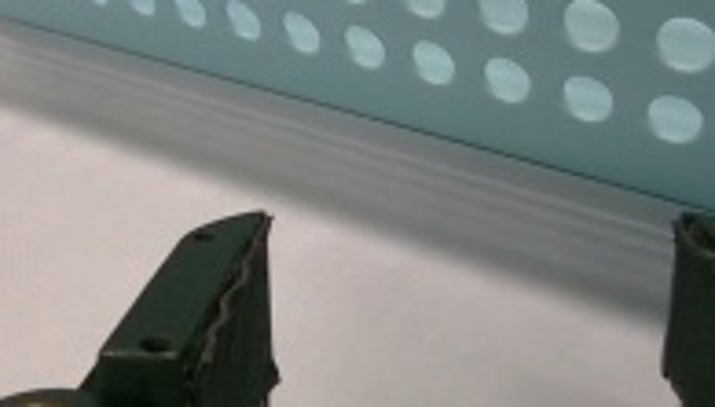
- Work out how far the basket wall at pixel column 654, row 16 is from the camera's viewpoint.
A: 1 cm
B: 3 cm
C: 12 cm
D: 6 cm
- C
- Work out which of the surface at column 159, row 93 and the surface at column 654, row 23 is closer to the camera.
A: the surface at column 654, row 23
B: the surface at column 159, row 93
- A
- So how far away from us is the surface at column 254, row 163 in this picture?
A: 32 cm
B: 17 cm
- B
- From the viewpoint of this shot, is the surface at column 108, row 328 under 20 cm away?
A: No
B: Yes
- B
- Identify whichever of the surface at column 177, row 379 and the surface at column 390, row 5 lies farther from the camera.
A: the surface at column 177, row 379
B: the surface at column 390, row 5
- B
